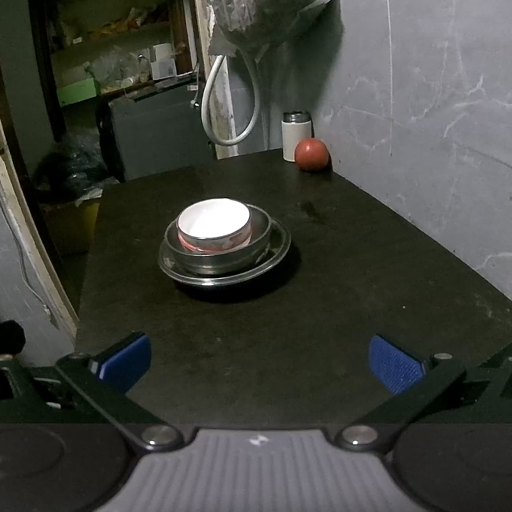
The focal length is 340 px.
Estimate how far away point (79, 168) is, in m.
1.685
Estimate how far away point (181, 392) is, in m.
0.285
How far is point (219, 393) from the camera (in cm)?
28.2
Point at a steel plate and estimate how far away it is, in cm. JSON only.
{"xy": [279, 250], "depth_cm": 40.3}
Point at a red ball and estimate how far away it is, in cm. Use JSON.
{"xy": [311, 154], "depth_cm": 66.8}
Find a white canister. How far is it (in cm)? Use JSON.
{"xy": [295, 136], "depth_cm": 72.2}
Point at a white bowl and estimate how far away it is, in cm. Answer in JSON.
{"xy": [214, 220], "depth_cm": 39.4}
